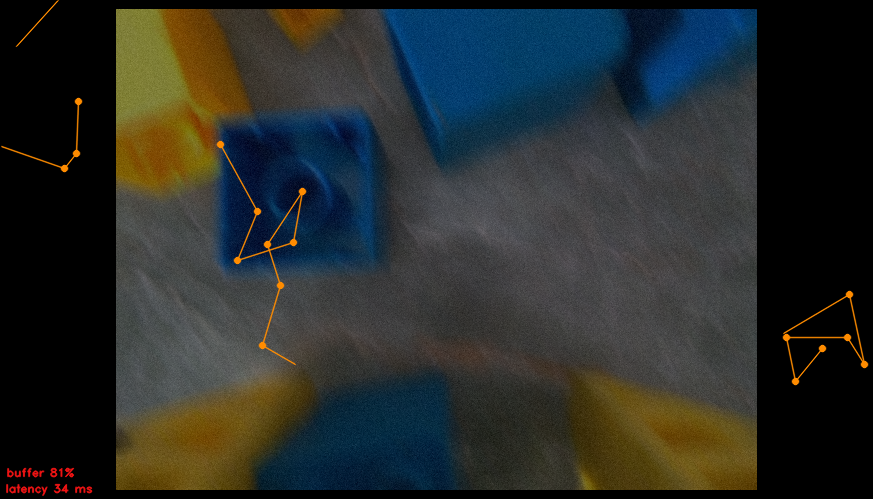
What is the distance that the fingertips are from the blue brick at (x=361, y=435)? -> 3.0 centimeters.
